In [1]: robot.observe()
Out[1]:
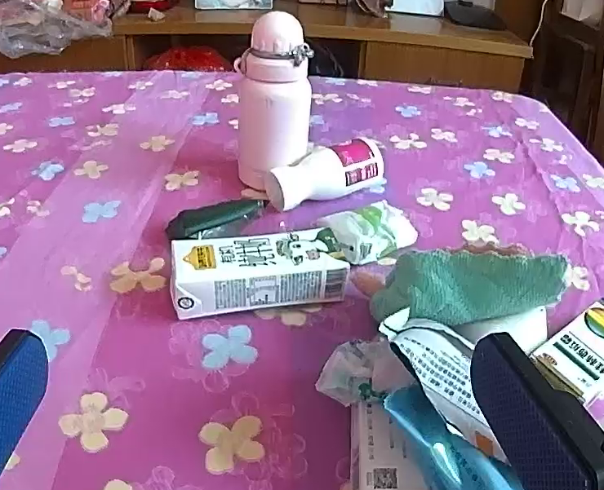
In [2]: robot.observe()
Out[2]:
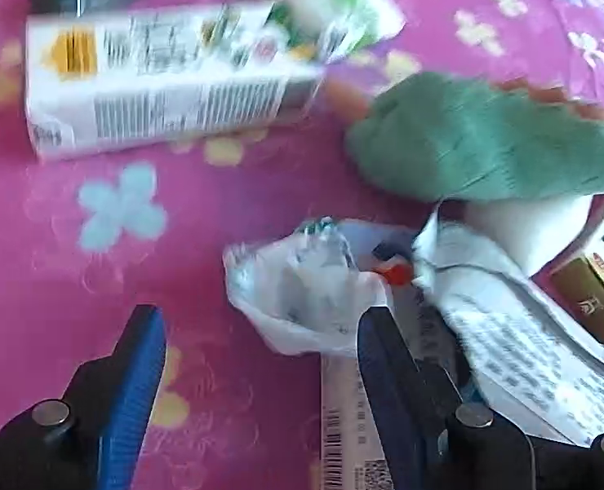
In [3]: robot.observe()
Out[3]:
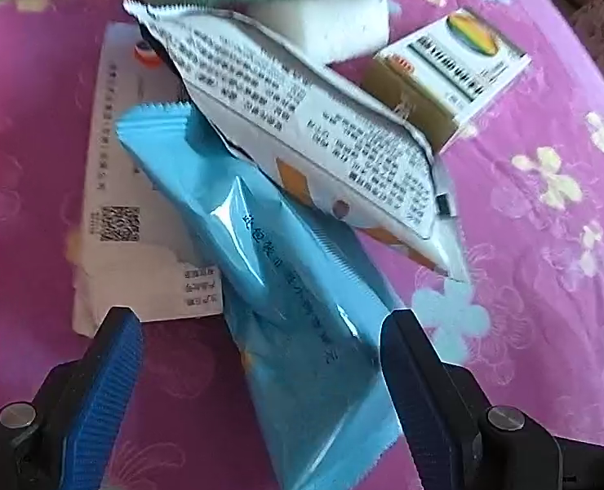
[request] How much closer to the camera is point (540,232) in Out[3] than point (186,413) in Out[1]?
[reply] 0.047 m
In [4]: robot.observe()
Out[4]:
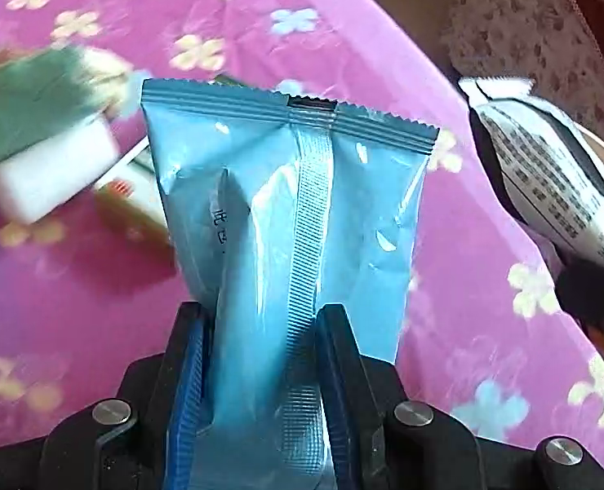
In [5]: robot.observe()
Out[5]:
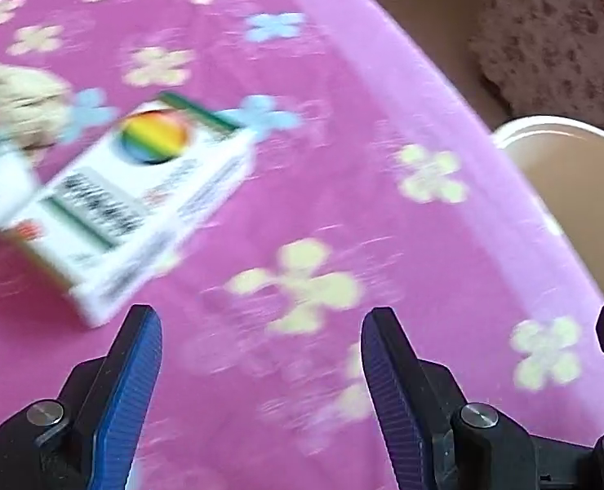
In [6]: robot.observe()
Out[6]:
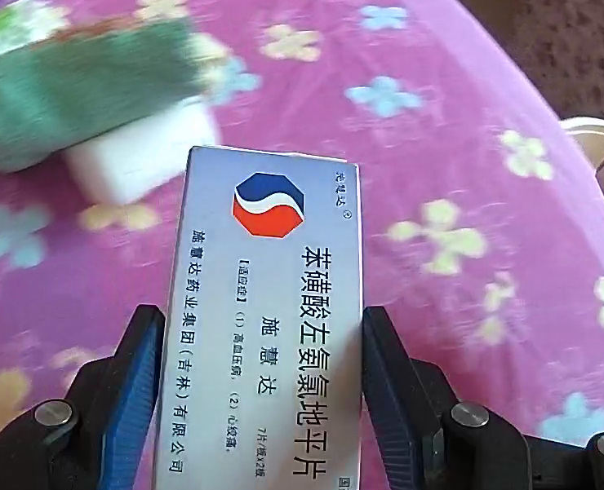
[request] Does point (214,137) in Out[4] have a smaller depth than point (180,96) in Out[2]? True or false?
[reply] true
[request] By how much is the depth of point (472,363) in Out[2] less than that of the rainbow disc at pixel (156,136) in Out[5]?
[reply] 0.064 m
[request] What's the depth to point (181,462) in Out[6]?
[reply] approx. 0.097 m
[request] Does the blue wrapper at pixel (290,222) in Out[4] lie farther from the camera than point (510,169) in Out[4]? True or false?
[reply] false
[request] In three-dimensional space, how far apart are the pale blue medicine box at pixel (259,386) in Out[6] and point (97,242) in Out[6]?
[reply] approx. 0.138 m
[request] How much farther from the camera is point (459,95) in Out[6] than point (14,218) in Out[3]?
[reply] 0.150 m
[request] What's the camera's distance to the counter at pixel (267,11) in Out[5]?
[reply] approx. 0.318 m
